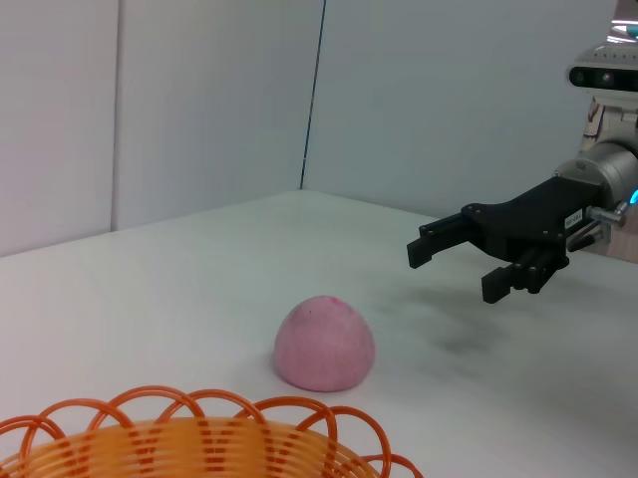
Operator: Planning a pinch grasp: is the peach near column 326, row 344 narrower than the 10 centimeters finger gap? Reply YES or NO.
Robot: YES
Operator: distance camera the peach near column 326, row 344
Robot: 13.6 inches
